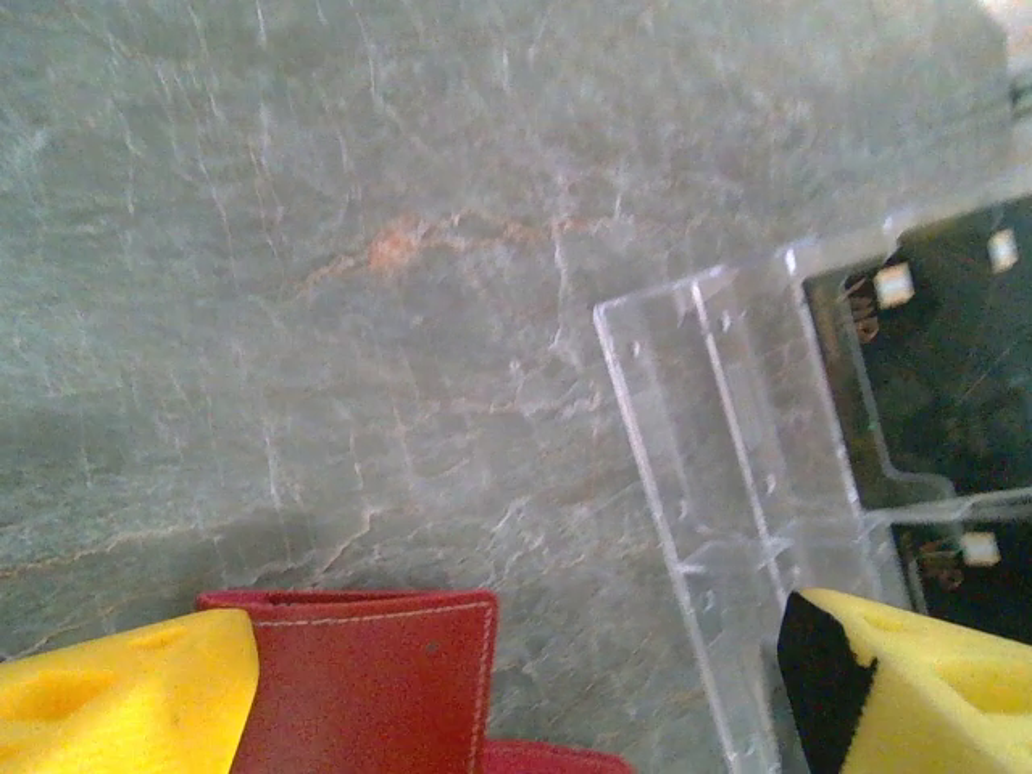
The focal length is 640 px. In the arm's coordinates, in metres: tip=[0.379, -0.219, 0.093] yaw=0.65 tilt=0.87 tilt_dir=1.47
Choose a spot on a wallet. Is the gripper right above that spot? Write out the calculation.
Wallet: pixel (374, 678)
Where the gripper would land: (316, 567)
Error right in the image ≈ 0.007 m
Error up in the image ≈ -0.023 m
Image right, in the arm's axes = (cos(yaw), sin(yaw)) = (cos(0.65), sin(0.65)) = (0.796, 0.605)
Image up, in the arm's axes = (-sin(yaw), cos(yaw)) = (-0.605, 0.796)
Move = error right * image right + error up * image up = 0.007 * (0.796, 0.605) + (-0.023) * (-0.605, 0.796) = (0.019, -0.014) m
Target = tip + move = (0.379, -0.219) + (0.019, -0.014) = (0.398, -0.233) m
Length of the move = sqrt(0.019^2 + (-0.014)^2) = 0.024 m
Lined up (within 0.02 m)? 0.024 >= 0.02, so no
